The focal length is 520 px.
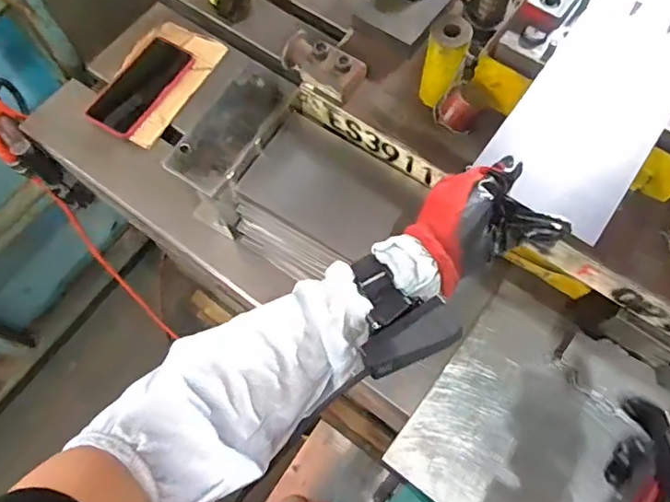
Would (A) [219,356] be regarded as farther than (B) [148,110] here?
No

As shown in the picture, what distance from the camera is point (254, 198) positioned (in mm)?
608

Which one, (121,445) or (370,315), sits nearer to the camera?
(121,445)

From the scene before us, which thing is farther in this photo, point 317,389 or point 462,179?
point 462,179

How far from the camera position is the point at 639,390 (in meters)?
0.552

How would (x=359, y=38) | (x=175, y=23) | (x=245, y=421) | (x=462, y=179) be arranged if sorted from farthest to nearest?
(x=175, y=23) > (x=359, y=38) > (x=462, y=179) > (x=245, y=421)

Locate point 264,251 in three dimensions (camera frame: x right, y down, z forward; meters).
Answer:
(-0.090, 0.001, 0.663)

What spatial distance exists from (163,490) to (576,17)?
54.3cm

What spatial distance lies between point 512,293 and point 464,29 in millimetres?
314

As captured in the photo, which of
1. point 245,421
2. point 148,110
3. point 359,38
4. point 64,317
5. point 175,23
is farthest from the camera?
point 64,317

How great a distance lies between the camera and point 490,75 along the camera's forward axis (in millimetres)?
540

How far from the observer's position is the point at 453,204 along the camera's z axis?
1.328 ft

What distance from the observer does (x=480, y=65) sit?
1.769 feet

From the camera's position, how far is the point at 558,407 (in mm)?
585

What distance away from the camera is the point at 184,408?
0.323 meters

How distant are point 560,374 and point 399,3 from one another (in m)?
0.473

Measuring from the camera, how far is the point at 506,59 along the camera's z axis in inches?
19.89

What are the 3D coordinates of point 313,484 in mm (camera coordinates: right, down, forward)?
(-54, 601, 1332)

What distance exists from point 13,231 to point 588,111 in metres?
1.200

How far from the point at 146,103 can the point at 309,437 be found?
0.948 m

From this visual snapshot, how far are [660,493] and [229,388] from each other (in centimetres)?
30.4

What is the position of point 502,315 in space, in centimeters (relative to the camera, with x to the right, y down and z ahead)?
(20.5, 7.9, 62.6)

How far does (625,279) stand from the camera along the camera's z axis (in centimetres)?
51.2
